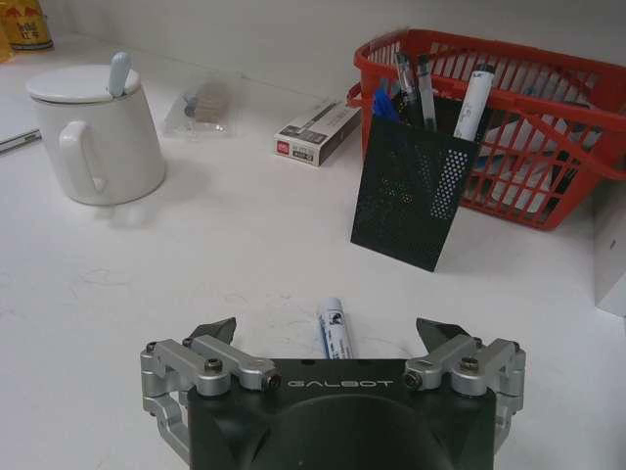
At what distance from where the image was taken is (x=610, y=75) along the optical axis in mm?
373

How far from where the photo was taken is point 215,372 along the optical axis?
0.405 feet

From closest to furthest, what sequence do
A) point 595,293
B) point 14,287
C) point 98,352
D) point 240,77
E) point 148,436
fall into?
point 148,436, point 98,352, point 14,287, point 595,293, point 240,77

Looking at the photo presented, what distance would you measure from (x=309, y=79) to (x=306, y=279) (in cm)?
37.5

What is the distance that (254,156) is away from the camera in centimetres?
42.2

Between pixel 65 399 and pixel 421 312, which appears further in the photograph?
pixel 421 312

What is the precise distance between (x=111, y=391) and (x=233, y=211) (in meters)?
0.175

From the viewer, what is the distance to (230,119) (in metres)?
0.488

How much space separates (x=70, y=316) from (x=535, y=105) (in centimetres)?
35.4

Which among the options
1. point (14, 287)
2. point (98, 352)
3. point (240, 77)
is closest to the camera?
point (98, 352)

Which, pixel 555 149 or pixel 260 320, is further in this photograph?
pixel 555 149

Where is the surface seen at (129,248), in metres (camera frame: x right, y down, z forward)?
(-0.140, 0.008, 0.299)

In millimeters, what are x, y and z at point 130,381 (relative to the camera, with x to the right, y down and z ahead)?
(-102, 83, 218)

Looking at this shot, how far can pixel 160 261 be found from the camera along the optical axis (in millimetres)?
290

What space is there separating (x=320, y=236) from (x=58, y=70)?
26.1 cm

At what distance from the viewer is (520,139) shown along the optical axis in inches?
12.10

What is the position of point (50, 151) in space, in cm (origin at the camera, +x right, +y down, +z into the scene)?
(-21.2, -7.1, 31.3)

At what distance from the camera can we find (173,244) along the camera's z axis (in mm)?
306

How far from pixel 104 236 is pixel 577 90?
0.481m

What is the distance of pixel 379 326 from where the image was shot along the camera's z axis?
0.844 feet

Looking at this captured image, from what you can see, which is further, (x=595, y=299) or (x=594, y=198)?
(x=594, y=198)

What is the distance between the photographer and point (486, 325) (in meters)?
0.263

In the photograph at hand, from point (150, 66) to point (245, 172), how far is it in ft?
1.236
